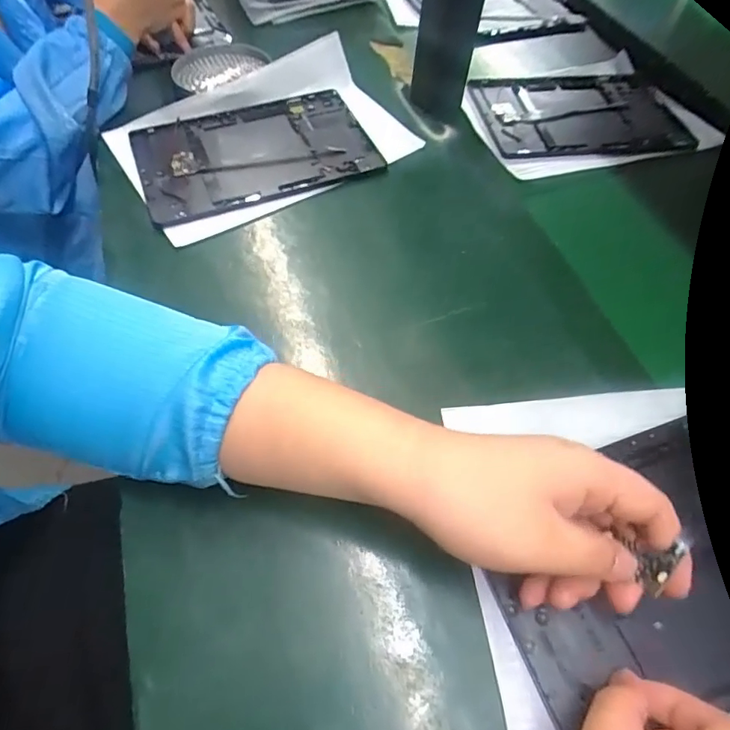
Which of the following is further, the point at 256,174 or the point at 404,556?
the point at 256,174

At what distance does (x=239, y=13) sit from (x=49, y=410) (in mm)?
664

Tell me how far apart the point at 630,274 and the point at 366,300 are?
0.374 m

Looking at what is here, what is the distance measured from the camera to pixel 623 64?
66.2 cm

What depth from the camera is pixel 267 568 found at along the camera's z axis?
12.36 inches

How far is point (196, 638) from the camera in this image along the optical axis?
296mm

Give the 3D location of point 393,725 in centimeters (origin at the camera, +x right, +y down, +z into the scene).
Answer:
(1.5, 19.2, 27.1)

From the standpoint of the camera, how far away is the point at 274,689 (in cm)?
28.3

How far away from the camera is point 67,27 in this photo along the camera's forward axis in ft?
1.679

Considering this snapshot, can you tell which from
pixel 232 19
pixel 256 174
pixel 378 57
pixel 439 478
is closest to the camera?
pixel 439 478

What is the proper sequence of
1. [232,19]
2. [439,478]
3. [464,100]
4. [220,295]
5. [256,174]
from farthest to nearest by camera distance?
[232,19] → [464,100] → [256,174] → [220,295] → [439,478]

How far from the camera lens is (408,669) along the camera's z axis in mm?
285

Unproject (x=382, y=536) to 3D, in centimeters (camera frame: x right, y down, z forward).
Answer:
(1.1, 10.6, 31.4)

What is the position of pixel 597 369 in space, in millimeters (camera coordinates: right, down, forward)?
(186, 4, 406)

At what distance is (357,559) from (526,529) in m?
0.113

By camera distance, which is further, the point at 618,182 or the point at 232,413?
the point at 618,182

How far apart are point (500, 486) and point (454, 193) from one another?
32.8 centimetres

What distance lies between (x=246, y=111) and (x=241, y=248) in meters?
0.203

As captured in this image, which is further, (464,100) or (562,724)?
(464,100)

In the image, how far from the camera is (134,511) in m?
0.317

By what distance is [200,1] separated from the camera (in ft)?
2.323

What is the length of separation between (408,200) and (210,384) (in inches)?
11.75

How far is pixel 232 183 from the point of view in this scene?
50.3 cm
